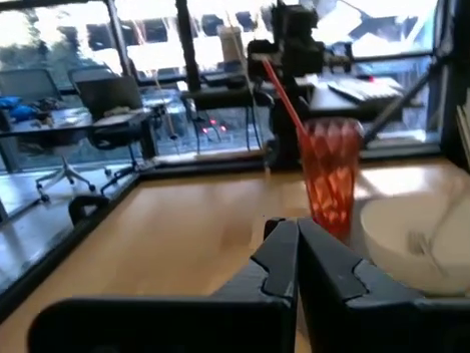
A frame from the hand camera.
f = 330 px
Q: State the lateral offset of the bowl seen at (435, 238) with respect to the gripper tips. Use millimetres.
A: right: 208 millimetres
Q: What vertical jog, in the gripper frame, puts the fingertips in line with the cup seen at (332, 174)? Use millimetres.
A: down: 97 millimetres
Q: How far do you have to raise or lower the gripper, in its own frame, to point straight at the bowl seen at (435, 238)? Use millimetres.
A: down: 166 millimetres
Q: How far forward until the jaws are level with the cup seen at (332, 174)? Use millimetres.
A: 324 millimetres
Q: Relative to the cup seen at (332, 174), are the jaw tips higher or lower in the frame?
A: lower
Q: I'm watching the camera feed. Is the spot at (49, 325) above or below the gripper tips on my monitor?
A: below
